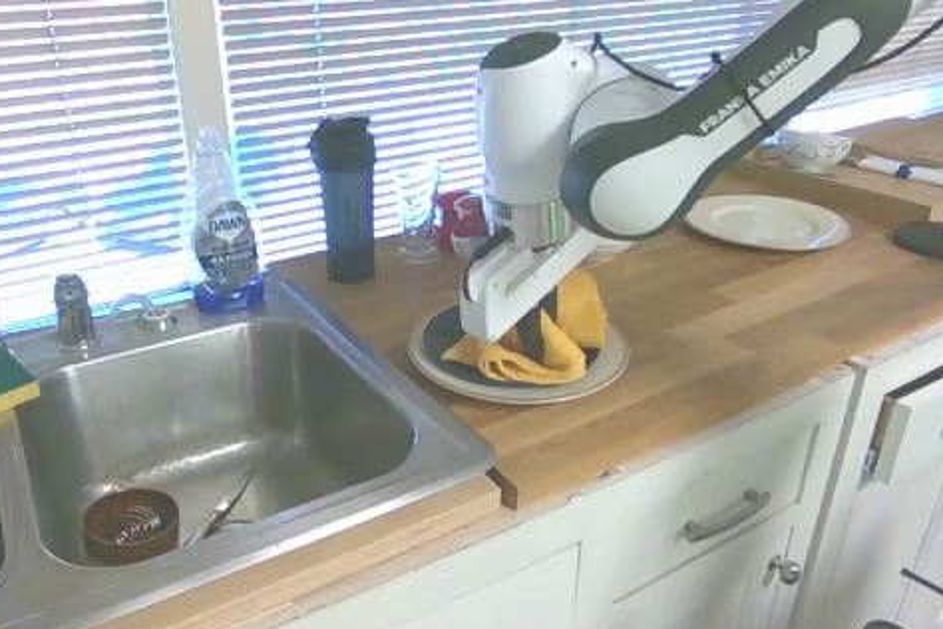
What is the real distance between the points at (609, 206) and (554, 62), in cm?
13.4
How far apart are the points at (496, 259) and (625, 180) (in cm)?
17.6
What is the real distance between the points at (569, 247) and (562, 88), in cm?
19.9
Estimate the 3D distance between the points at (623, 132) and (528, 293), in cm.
22.9
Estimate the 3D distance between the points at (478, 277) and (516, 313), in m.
0.070
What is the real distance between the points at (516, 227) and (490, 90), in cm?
13.0
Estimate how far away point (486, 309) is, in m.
0.725
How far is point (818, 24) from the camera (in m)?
0.512
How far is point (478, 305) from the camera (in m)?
0.729
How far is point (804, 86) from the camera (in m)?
0.533
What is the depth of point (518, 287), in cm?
75.1
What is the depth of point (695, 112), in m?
0.551
